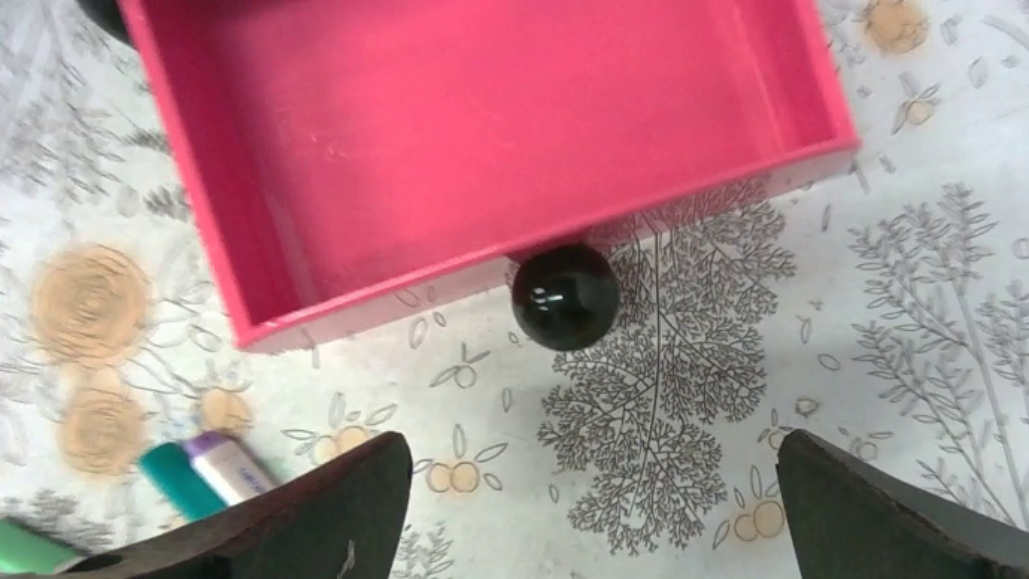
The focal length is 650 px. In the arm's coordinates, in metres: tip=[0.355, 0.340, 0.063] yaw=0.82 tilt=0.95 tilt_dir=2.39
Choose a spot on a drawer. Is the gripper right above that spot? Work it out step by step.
Drawer: pixel (467, 135)
Going straight down, the gripper lands at: (597, 436)
Gap right in the picture ≈ -0.040 m
Gap up in the picture ≈ 0.094 m
Picture right, in the arm's axes = (cos(yaw), sin(yaw)) = (cos(0.82), sin(0.82)) = (0.682, 0.731)
Picture up, in the arm's axes = (-sin(yaw), cos(yaw)) = (-0.731, 0.682)
Move = gap right × picture right + gap up × picture up = -0.040 × (0.682, 0.731) + 0.094 × (-0.731, 0.682) = (-0.096, 0.035) m
Target = tip + move = (0.355, 0.340) + (-0.096, 0.035) = (0.259, 0.375) m
Distance to move = √((-0.096)² + 0.035²) = 0.102 m
Lined up (within 0.02 m)? 0.102 ≥ 0.02, so no
